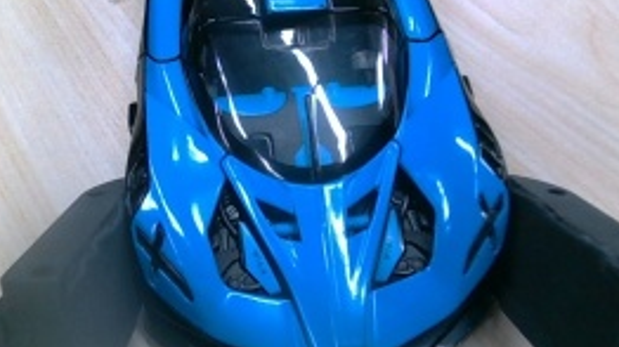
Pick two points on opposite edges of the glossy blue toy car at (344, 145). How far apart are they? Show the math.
Real span ≈ 5.9 cm
Edge pixels: (133, 145), (497, 145)
Span in the image = 497 - 133 = 364 px
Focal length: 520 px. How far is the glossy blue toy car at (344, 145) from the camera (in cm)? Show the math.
Depth = focal length × real span / span in the image = 520 × 5.9 / 364 = 8.4 cm
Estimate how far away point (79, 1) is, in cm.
14.7
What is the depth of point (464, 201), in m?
0.086
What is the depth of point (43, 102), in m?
0.129
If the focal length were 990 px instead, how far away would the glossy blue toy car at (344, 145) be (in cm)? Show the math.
Depth = focal length × real span / span in the image = 990 × 5.9 / 364 = 16.0 cm
